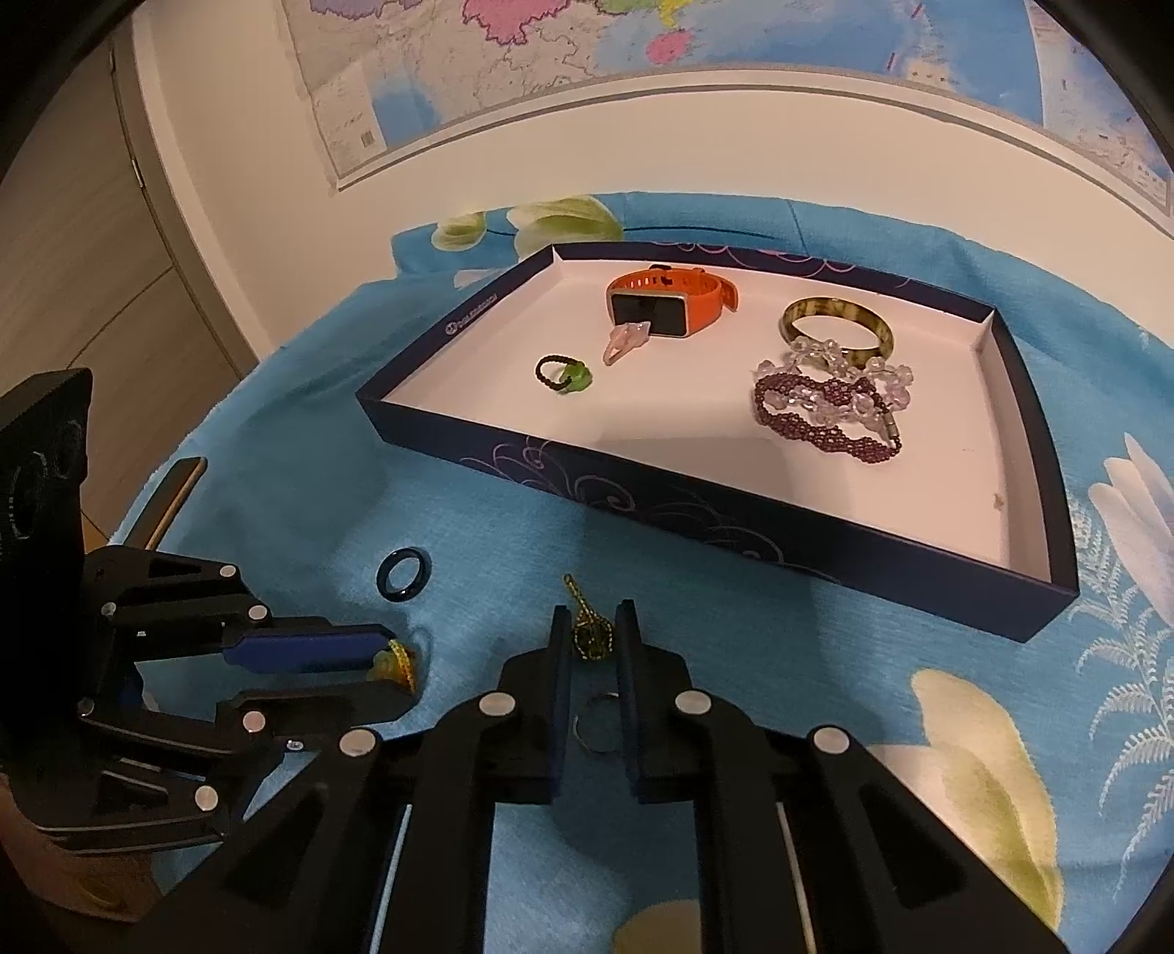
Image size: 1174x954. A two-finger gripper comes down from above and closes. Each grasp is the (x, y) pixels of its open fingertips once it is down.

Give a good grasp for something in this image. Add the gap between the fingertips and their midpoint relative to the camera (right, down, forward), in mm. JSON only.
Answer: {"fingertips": [[553, 364], [580, 398]], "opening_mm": 37, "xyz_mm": [-11, -60, 206]}

